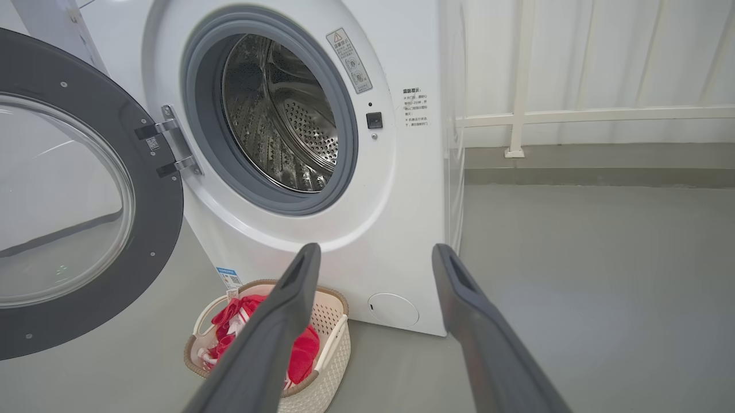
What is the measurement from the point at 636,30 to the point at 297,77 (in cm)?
104.8

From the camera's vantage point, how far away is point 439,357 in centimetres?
52.8

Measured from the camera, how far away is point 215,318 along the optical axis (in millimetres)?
541

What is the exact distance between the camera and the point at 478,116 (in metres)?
1.045

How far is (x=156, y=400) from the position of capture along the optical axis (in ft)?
1.799

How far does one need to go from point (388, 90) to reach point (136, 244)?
1.599ft

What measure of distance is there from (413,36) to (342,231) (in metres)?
0.323

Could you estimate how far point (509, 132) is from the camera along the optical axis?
3.532 feet

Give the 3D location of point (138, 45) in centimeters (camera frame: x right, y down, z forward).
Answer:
(-36.2, -25.2, 42.7)

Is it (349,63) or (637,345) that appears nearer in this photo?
(349,63)

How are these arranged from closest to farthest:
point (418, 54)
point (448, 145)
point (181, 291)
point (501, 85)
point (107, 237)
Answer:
point (418, 54) < point (448, 145) < point (107, 237) < point (181, 291) < point (501, 85)

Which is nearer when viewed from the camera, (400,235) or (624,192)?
(400,235)

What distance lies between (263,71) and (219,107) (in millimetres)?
164

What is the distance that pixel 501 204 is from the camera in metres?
0.957

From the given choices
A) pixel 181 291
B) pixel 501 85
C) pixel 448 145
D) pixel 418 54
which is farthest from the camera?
pixel 501 85

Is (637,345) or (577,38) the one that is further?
(577,38)

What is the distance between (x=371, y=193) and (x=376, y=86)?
0.160 m

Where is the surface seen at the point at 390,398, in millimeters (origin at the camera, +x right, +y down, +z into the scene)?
(42, 340, 482)

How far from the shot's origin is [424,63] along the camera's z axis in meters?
0.314

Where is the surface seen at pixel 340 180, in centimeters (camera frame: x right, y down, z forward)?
(-4.2, -3.8, 45.4)

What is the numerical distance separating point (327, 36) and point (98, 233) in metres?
0.469

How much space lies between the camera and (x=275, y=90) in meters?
0.661

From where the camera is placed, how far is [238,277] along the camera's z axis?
682mm
